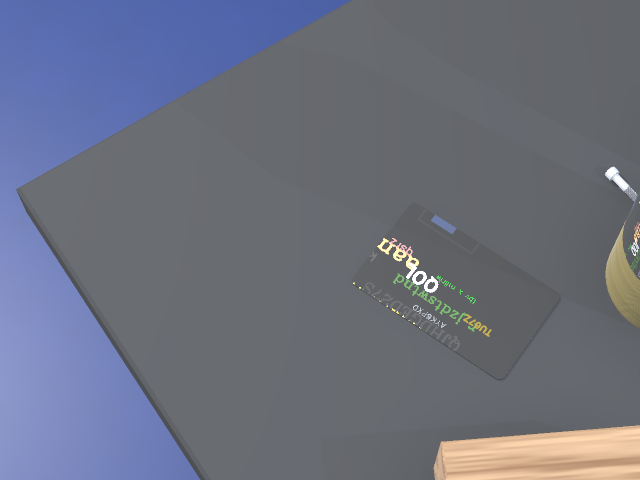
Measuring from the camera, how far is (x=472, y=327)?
24.08 inches

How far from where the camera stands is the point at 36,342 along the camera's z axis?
1350 millimetres

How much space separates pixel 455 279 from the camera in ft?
2.042

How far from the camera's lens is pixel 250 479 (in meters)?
0.581

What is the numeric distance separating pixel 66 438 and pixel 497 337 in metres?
0.789

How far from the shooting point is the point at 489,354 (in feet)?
1.988

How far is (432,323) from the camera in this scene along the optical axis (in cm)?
61.3

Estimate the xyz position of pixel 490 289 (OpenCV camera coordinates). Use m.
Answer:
(0.082, 0.024, 0.620)

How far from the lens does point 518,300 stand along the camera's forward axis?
24.32 inches

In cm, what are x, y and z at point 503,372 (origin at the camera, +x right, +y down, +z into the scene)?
(8.5, 6.2, 60.2)

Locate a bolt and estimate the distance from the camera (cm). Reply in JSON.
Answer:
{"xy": [620, 182], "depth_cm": 64.0}

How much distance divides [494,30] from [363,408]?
8.68 inches

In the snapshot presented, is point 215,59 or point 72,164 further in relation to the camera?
point 215,59

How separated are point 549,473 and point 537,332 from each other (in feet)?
0.297

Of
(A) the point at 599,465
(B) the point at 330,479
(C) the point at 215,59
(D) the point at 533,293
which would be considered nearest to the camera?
(A) the point at 599,465

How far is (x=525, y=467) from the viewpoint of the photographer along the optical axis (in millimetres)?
540

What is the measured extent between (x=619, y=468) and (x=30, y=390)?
2.939ft

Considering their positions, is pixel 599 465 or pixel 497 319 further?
pixel 497 319
